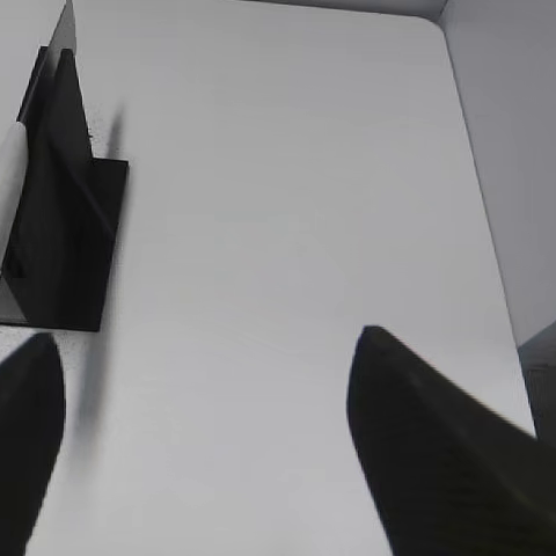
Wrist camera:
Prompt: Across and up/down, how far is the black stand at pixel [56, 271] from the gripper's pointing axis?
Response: Left 10.0 cm, down 9.5 cm.

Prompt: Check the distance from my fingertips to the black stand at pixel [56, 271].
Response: 28.4 cm.

